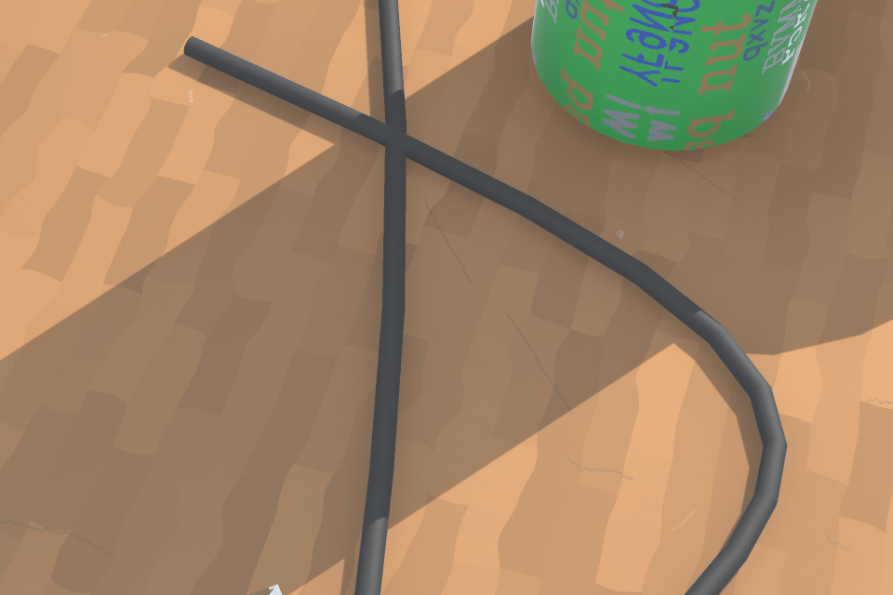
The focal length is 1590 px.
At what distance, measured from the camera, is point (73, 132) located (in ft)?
1.24

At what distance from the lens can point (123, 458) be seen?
0.33 meters

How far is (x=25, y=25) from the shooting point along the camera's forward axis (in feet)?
1.29

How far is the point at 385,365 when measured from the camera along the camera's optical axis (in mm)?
338

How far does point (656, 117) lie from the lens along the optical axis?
36.5cm

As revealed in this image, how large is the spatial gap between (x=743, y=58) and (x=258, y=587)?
6.10 inches

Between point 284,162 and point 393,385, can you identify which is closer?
point 393,385

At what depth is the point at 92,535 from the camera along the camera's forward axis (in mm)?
319

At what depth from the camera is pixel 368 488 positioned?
12.72 inches

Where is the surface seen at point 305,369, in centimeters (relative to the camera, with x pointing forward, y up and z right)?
(34.3, -1.6, -3.0)

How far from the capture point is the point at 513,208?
0.37 meters

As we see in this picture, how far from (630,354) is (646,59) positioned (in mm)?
65

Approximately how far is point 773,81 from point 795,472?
0.304 ft

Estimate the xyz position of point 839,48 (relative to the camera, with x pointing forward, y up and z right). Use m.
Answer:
(0.404, 0.063, 0.100)

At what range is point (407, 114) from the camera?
38.4cm

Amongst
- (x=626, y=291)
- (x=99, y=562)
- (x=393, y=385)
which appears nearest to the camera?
(x=99, y=562)

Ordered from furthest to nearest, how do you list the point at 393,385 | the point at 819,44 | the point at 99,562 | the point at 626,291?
1. the point at 819,44
2. the point at 626,291
3. the point at 393,385
4. the point at 99,562

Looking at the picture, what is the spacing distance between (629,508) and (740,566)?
0.03 metres

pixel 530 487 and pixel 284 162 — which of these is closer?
pixel 530 487

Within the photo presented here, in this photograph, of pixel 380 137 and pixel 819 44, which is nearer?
pixel 380 137

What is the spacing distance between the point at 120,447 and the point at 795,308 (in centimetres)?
15.1

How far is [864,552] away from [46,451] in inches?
6.66

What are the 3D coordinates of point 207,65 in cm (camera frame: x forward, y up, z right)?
(39.0, 5.7, -5.8)
